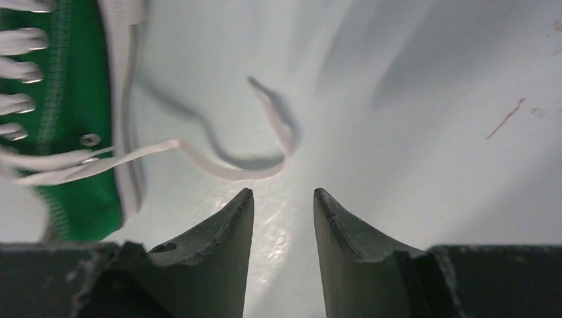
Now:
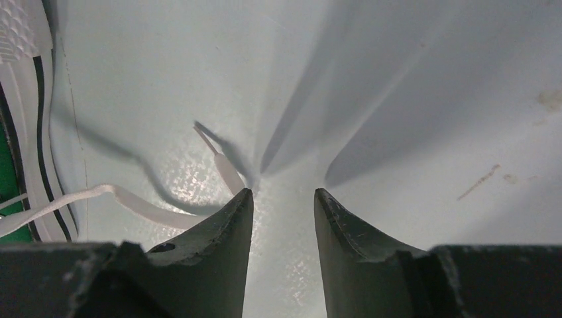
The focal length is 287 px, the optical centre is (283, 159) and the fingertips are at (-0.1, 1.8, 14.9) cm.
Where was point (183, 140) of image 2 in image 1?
[238, 95]
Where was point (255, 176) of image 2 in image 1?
[300, 125]
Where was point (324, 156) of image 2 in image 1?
[359, 99]
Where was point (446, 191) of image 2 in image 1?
[475, 129]
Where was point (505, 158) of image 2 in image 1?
[530, 90]
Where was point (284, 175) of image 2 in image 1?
[325, 121]
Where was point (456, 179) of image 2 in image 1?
[483, 115]
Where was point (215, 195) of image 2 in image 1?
[264, 149]
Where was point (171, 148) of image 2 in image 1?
[228, 103]
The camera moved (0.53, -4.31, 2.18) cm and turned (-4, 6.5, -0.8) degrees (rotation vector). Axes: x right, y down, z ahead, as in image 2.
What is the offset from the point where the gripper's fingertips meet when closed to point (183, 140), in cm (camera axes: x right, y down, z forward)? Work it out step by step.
In image 1: (238, 95)
Lens distortion: small
With the camera's turn undone = (238, 95) rotated by (4, -6.5, 0.8) degrees = (204, 71)
Shift in y = 71 - 140 = -69 px
Pixels from centre = 71 - 159 = -88 px
Depth = (focal length × move down - pixels from centre × move ahead) / shift = (287 × (-4.31) - (-88) × 2.18) / (-69) = (-1236.97 - (-191.84)) / (-69) = -1045.13 / (-69) = 15.1 cm
Right of the camera = (x - centre x) × depth / focal length = (183 - 283) × 15.1 / 287 = -5.3 cm
Down from the camera = (y - centre y) × depth / focal length = (140 - 159) × 15.1 / 287 = -1.0 cm
Offset = (right, down, depth) - fingertips = (-5.3, -1.0, 15.1) - (-0.1, 1.8, 14.9) = (-5.2, -2.8, 0.2) cm
Between the fingers? no
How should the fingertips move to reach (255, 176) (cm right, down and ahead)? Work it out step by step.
In image 1: (300, 125)
Lens distortion: small
With the camera's turn undone = (300, 125) rotated by (4, -6.5, 0.8) degrees = (268, 104)
Shift in y = 104 - 176 = -72 px
Pixels from centre = 104 - 159 = -55 px
Depth = (focal length × move down - pixels from centre × move ahead) / shift = (287 × (-4.31) - (-55) × 2.18) / (-72) = (-1236.97 - (-119.9)) / (-72) = -1117.07 / (-72) = 15.5 cm
Right of the camera = (x - centre x) × depth / focal length = (255 - 283) × 15.5 / 287 = -1.5 cm
Down from the camera = (y - centre y) × depth / focal length = (176 - 159) × 15.5 / 287 = 0.9 cm
Offset = (right, down, depth) - fingertips = (-1.5, 0.9, 15.5) - (-0.1, 1.8, 14.9) = (-1.4, -0.9, 0.6) cm
Between the fingers? maybe
